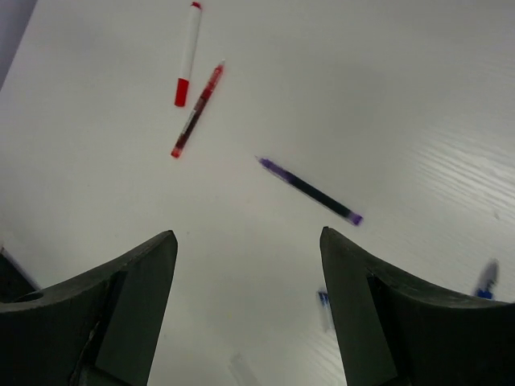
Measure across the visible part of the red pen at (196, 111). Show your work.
True span ≈ 12.3 cm
Edge pixels: (173, 157), (223, 60)
Span in the image = √((223 − 173)² + (157 − 60)²) = 109 px
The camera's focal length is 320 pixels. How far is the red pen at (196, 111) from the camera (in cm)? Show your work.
Distance from the camera = focal length × true span ÷ span in the image = 320 × 12.3 ÷ 109 = 36.1 cm
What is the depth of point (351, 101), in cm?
30.0
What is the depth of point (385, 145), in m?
0.28
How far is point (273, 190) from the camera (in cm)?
32.1
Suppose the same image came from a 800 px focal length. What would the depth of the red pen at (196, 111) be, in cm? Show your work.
Distance from the camera = focal length × true span ÷ span in the image = 800 × 12.3 ÷ 109 = 90.3 cm
